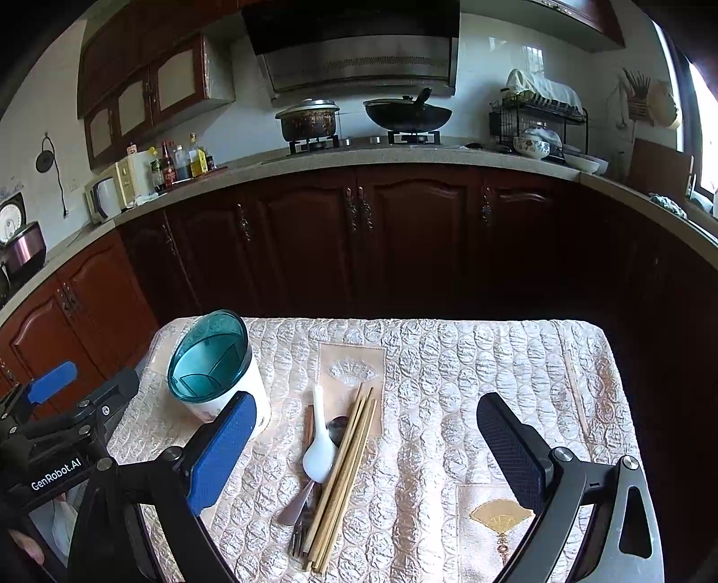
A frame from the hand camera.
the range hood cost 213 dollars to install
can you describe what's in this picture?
a kitchen with dark wood cabinets and a stove, seen past gripper jaws over a table that holds a few utensils and a round container.
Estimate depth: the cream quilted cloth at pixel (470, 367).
approx. 0.376 meters
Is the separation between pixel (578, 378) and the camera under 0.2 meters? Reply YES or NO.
NO
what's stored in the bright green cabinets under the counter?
the cabinets under the counter are dark reddish brown, not green, and their contents can't be seen.
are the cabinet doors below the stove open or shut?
they're shut
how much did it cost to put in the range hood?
213 dollars
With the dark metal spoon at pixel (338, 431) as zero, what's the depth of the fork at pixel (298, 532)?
approx. -0.102 meters
